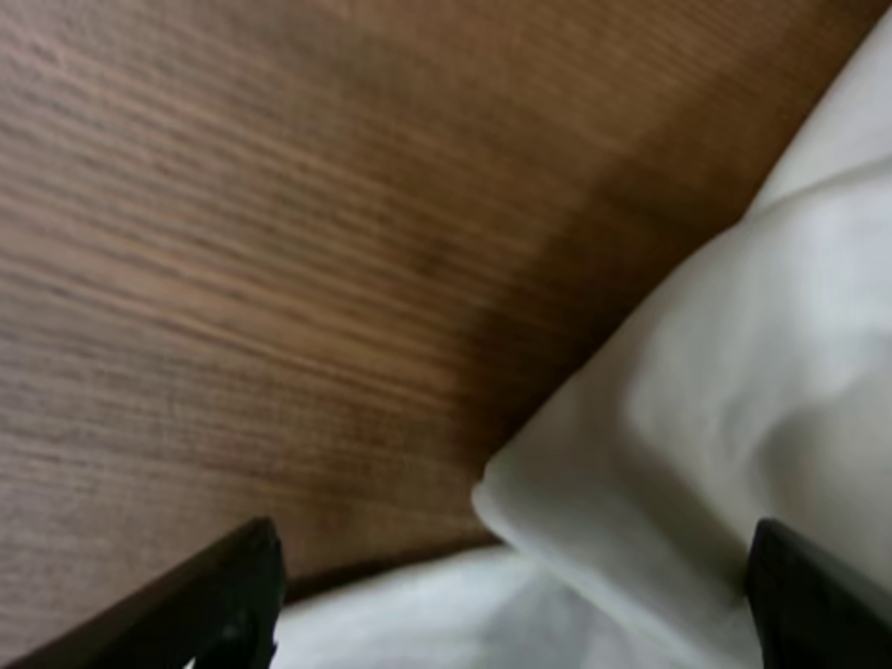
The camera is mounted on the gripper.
What is the Euclidean distance from the gripper fingertips to the fabric at (848, 383)?
A: 13.8 cm B: 8.6 cm
B
